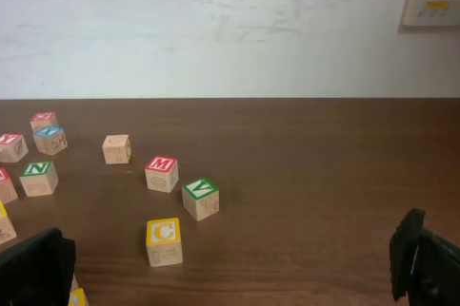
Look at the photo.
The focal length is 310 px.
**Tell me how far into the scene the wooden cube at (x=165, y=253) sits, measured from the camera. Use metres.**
Roughly 0.281 metres

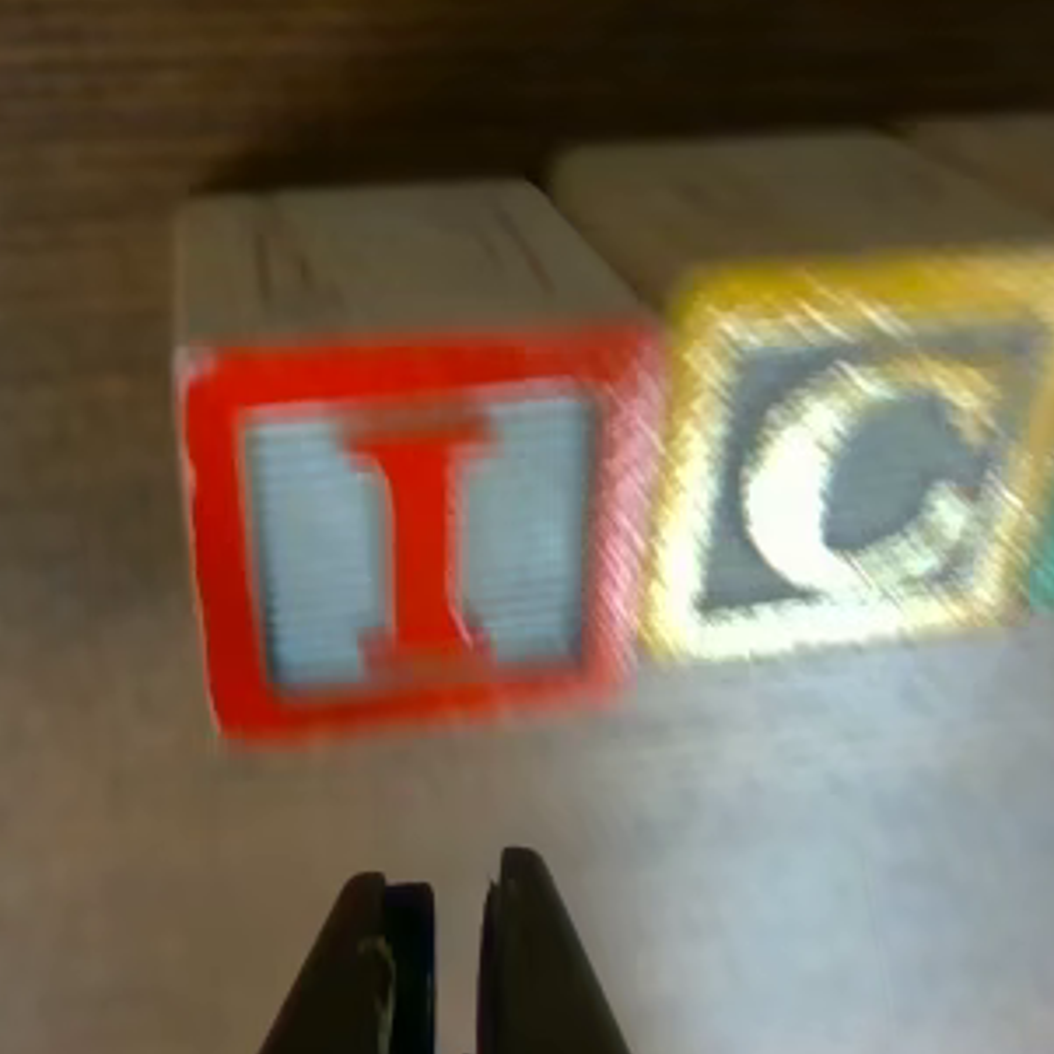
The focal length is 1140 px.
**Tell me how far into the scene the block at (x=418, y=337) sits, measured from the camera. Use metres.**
Roughly 0.065 metres

